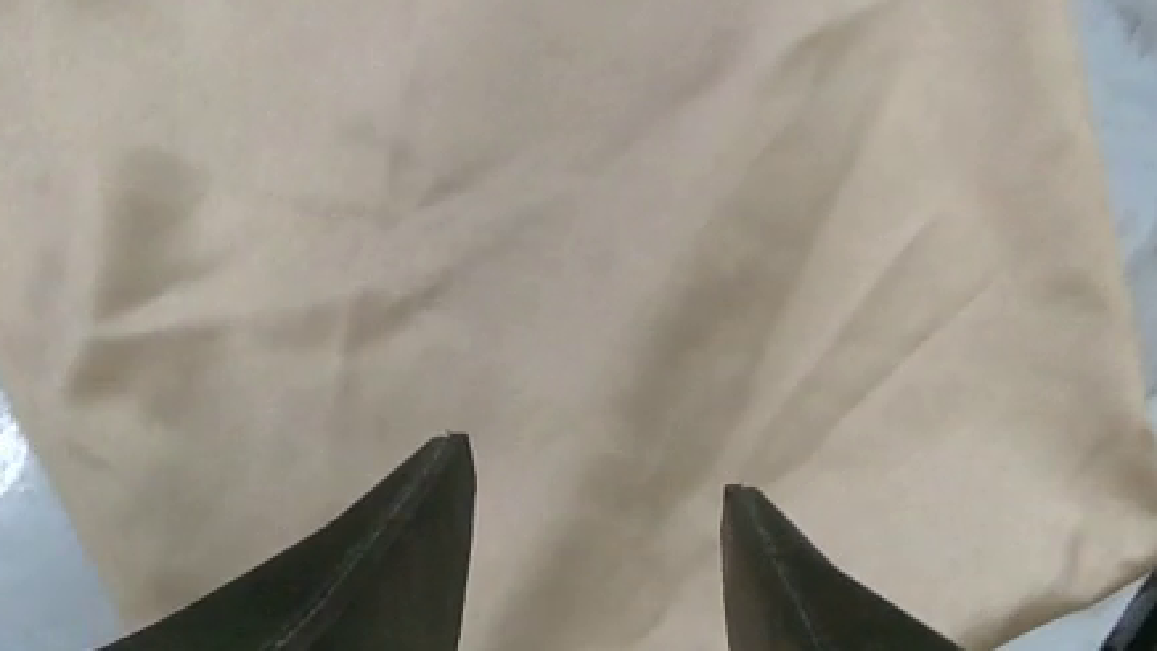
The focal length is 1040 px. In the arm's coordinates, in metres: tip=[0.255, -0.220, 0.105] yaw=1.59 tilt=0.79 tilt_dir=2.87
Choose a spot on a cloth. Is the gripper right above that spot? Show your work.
Cloth: at (589, 101)
Spot straight below the gripper: (499, 413)
Error right in the image: about 0.020 m
Error up in the image: about 0.069 m
Image right, in the arm's axes = (cos(yaw), sin(yaw)) = (cos(1.59), sin(1.59)) = (-0.019, 1.000)
Image up, in the arm's axes = (-sin(yaw), cos(yaw)) = (-1.000, -0.019)
Move = error right * image right + error up * image up = 0.020 * (-0.019, 1.000) + 0.069 * (-1.000, -0.019) = (-0.069, 0.019) m
Goal = tip + move = (0.255, -0.220) + (-0.069, 0.019) = (0.186, -0.201) m
Length of the move = sqrt((-0.069)^2 + 0.019^2) = 0.072 m
Lined up (within 0.02 m)? 0.072 >= 0.02, so no
